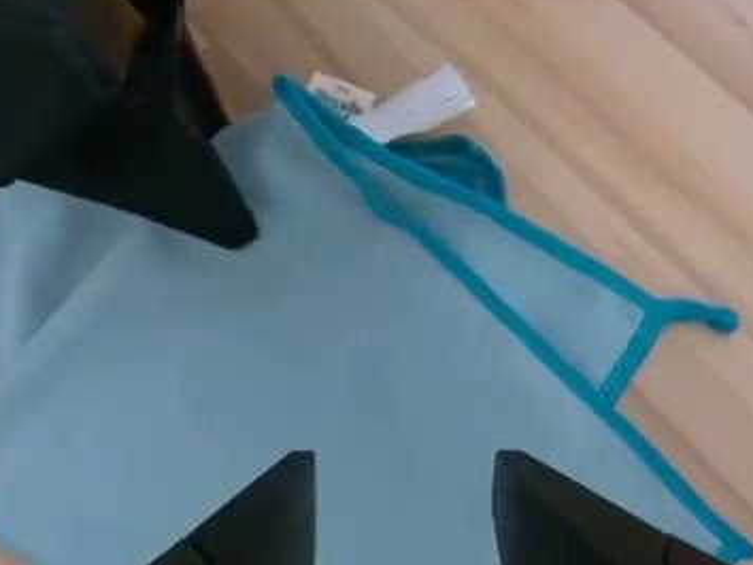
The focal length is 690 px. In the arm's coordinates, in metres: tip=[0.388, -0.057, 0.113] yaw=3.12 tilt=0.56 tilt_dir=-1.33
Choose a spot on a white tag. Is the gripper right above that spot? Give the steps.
White tag: pixel (432, 100)
Going straight down, the gripper lands at: (439, 481)
Offset right in the picture ≈ 0.000 m
Offset up in the picture ≈ 0.137 m
Picture right, in the arm's axes = (cos(yaw), sin(yaw)) = (cos(3.12), sin(3.12)) = (-1.000, 0.022)
Picture up, in the arm's axes = (-sin(yaw), cos(yaw)) = (-0.022, -1.000)
Move = offset right × picture right + offset up × picture up = 0.000 × (-1.000, 0.022) + 0.137 × (-0.022, -1.000) = (-0.003, -0.137) m
New position = tip + move = (0.388, -0.057) + (-0.003, -0.137) = (0.385, -0.194) m
Distance to move = √((-0.003)² + (-0.137)²) = 0.137 m
Lined up (within 0.02 m)? 0.137 ≥ 0.02, so no
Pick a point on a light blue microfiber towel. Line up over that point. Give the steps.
Light blue microfiber towel: pixel (409, 340)
Going straight down, the gripper lands at: (439, 481)
Offset right in the picture ≈ -0.010 m
Offset up in the picture ≈ 0.048 m
Picture right, in the arm's axes = (cos(yaw), sin(yaw)) = (cos(3.12), sin(3.12)) = (-1.000, 0.022)
Picture up, in the arm's axes = (-sin(yaw), cos(yaw)) = (-0.022, -1.000)
Move = offset right × picture right + offset up × picture up = -0.010 × (-1.000, 0.022) + 0.048 × (-0.022, -1.000) = (0.009, -0.048) m
New position = tip + move = (0.388, -0.057) + (0.009, -0.048) = (0.397, -0.105) m
Distance to move = √(0.009² + (-0.048)²) = 0.049 m
Lined up already (within 0.02 m)? 0.049 ≥ 0.02, so no
